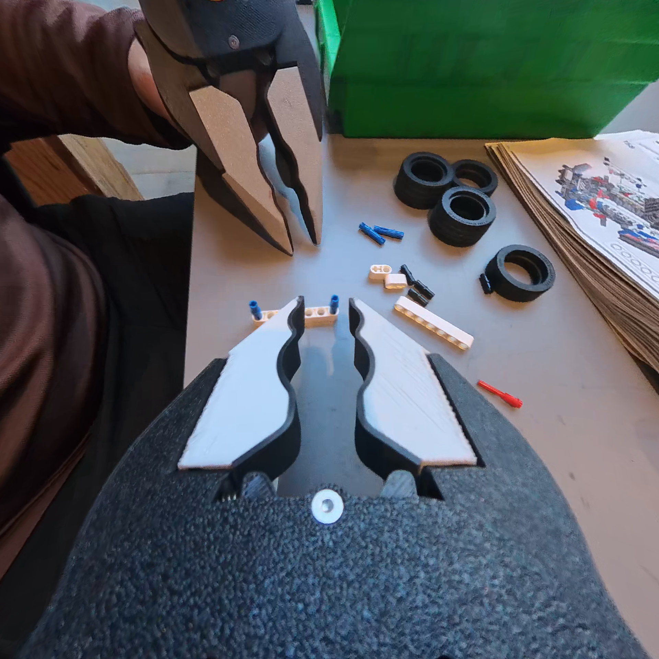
1. Not the pixel distance, the real one: how far is point (324, 467) from point (487, 121) in cm? Answer in JSON.
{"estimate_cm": 33.3}
2. How far does point (589, 269) lie from the point of view of this shot in cm? Answer in JSON.
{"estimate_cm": 20.2}
3. how far away is point (487, 121) from the camera in this shot
Use cm. Answer in JSON.
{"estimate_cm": 26.4}
4. 40 cm — is point (93, 406) closer than that to the camera? Answer in JSON.
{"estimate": true}
